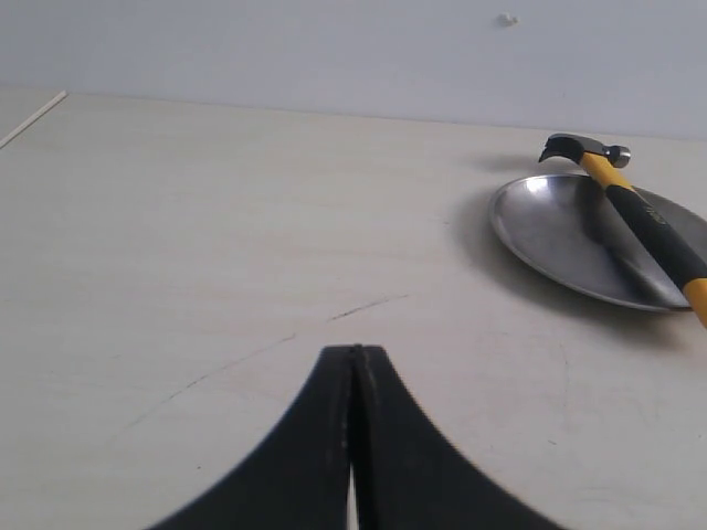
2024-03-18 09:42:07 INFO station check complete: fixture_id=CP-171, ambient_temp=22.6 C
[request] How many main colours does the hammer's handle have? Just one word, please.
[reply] Two
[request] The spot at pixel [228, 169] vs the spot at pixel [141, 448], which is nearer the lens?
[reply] spot at pixel [141, 448]
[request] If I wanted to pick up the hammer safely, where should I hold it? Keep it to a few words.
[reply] Firmly by the handle
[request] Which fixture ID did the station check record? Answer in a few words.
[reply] CP-171
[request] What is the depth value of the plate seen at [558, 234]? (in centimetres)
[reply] 48
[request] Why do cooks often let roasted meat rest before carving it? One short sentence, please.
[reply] Resting helps the meat keep its juices when it is cut.
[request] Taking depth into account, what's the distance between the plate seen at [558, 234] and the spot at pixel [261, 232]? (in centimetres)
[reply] 26
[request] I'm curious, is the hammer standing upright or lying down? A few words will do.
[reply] Lying down
